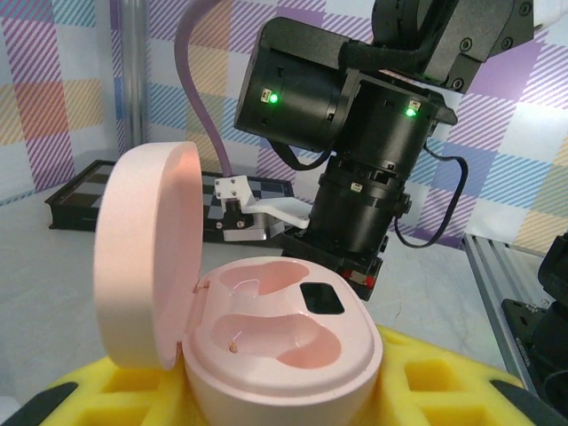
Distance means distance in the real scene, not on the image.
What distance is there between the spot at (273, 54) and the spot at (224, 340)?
Approximately 6.6 in.
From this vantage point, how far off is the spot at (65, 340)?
About 12.8 in.
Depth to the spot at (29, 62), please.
It's 21.2 in away.
